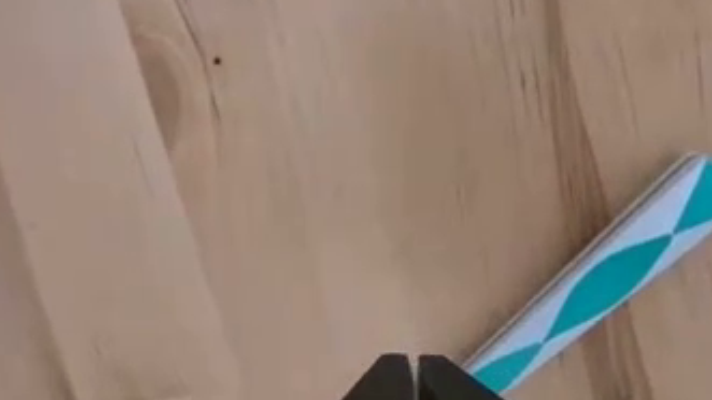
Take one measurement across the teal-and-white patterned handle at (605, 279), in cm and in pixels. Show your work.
Physical size ≈ 1.4 cm
Endpoints: (583, 251), (623, 302)
Size in the image = √((623 - 583)² + (302 - 251)²) = 65 px
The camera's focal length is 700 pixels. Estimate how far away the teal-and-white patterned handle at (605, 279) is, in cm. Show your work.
Depth = focal length × physical size / size in the image = 700 × 1.4 / 65 = 15.1 cm
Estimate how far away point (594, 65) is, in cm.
14.8
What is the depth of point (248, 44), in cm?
15.6
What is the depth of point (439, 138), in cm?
15.6
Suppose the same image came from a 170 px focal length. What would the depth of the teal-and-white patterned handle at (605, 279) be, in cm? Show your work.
Depth = focal length × physical size / size in the image = 170 × 1.4 / 65 = 3.7 cm
